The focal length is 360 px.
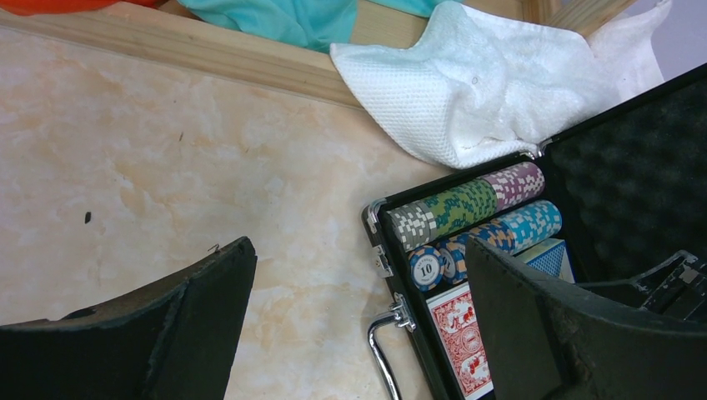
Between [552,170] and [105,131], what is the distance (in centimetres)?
42.5

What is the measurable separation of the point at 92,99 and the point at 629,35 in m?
0.533

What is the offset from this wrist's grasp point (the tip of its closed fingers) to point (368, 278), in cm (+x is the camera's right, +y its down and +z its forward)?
(0.8, 5.4, 18.4)

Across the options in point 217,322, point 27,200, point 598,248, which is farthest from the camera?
point 598,248

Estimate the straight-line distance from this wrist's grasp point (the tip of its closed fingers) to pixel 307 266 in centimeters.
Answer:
18.0

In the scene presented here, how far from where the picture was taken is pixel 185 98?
322 millimetres

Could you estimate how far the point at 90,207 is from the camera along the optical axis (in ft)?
0.909

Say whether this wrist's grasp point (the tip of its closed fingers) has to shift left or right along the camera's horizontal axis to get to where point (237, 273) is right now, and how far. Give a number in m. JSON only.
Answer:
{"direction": "left", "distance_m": 0.043}

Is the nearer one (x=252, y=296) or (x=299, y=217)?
(x=252, y=296)

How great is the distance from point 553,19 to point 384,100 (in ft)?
0.847

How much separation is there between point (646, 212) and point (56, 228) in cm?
49.4

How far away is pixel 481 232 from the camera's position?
0.339 meters

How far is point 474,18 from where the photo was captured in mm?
396

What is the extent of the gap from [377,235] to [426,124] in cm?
11.4

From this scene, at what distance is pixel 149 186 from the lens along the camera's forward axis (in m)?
0.294

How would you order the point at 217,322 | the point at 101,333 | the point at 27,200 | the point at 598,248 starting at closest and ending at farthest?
the point at 101,333, the point at 217,322, the point at 27,200, the point at 598,248

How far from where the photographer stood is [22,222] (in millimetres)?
261

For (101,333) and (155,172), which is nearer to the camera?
(101,333)

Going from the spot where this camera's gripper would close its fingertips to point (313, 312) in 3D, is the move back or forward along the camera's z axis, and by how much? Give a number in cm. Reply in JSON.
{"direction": "forward", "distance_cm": 16.1}

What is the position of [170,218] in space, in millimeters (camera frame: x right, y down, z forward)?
(-154, 15, 293)

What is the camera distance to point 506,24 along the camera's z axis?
1.325 ft

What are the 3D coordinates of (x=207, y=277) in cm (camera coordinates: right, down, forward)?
(-4.3, 2.2, 10.3)

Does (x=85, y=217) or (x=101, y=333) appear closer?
(x=101, y=333)

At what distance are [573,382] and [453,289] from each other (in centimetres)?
25.8

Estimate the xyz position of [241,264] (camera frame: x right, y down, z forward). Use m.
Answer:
(-0.043, 0.023, 0.131)

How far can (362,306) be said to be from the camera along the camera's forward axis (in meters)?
0.325

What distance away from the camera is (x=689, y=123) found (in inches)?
11.23
